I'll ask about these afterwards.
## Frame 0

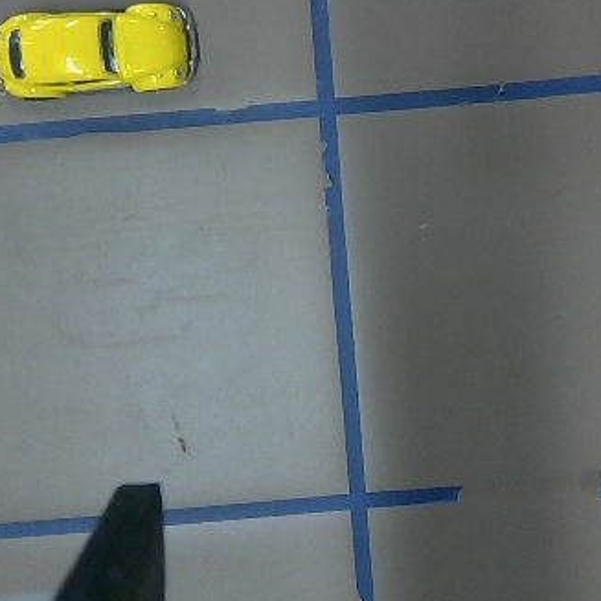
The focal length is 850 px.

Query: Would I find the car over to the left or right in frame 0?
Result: left
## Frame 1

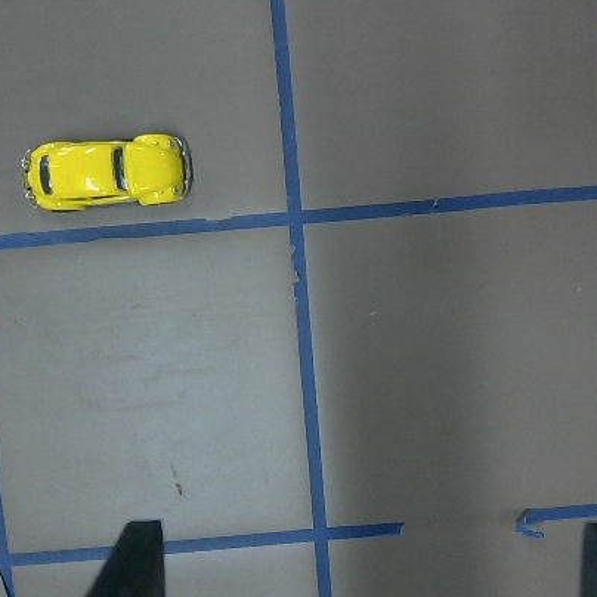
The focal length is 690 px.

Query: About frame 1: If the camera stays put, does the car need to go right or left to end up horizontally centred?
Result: right
